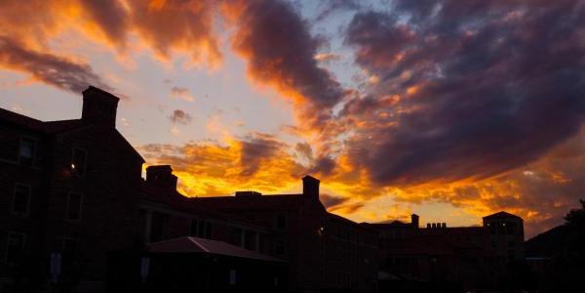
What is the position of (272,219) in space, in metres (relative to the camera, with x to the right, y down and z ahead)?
(-2.37, 8.61, 68.69)

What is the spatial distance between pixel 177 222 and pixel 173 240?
8.42 metres

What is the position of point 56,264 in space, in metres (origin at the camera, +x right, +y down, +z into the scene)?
(-11.88, 5.90, 29.11)

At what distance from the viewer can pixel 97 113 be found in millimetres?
41531

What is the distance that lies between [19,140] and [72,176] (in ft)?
13.6

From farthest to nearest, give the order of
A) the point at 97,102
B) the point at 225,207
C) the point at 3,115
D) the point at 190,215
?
the point at 225,207, the point at 190,215, the point at 97,102, the point at 3,115

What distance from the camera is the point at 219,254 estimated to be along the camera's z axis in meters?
41.7

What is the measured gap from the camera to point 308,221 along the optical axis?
70062mm

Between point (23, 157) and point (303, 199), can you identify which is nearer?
point (23, 157)

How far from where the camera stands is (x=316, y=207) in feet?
239

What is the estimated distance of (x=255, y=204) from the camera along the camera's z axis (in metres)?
70.3

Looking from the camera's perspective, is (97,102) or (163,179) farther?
(163,179)

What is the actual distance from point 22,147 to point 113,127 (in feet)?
24.9

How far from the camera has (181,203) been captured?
55531 mm

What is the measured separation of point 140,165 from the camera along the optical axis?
44625mm

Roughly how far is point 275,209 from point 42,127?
35.1 m

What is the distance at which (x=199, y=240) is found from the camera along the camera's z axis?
42.9 m

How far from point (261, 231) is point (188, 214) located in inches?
617

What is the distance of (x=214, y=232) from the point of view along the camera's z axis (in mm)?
56906

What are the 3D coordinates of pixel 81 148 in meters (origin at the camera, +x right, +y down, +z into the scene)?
(-14.30, 0.17, 39.25)

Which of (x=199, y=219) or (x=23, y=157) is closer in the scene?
(x=23, y=157)

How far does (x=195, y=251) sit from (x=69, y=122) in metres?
12.8

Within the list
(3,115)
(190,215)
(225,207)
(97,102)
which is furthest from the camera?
(225,207)
